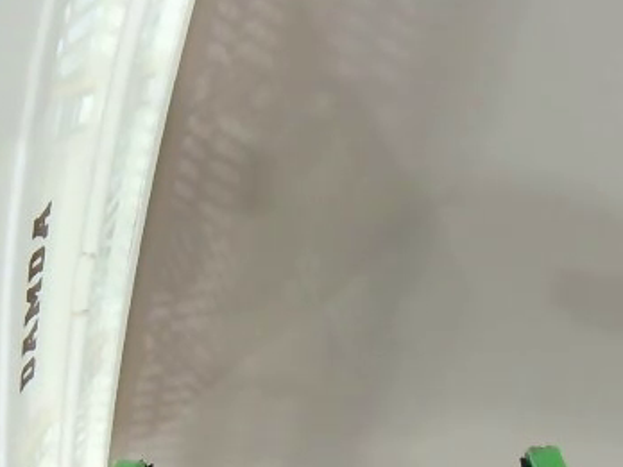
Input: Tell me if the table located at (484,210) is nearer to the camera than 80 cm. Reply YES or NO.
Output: YES
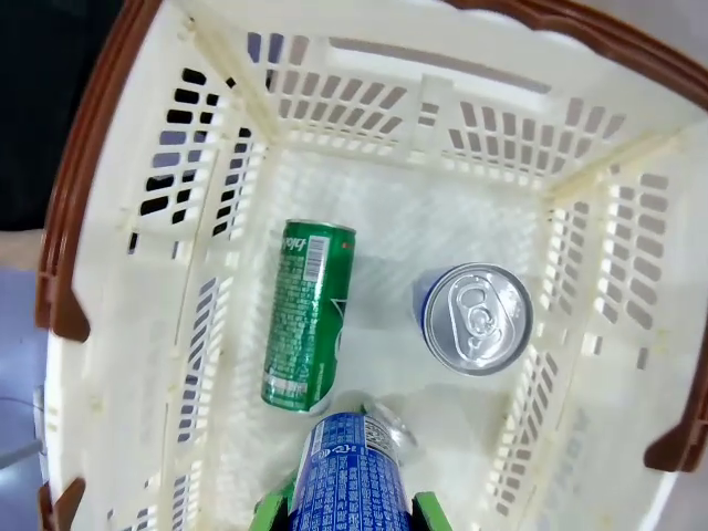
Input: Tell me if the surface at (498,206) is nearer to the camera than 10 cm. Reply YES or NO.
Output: NO
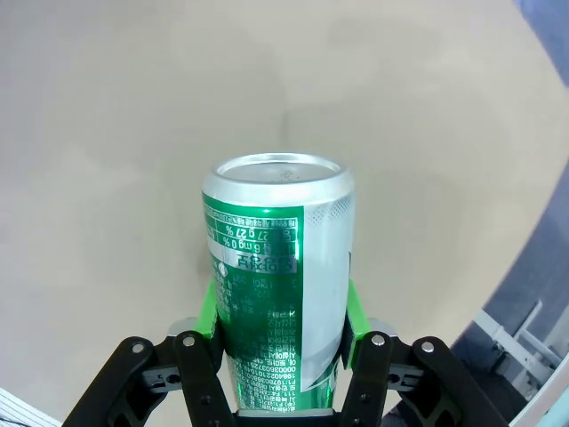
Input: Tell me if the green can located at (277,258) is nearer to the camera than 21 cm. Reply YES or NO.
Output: YES
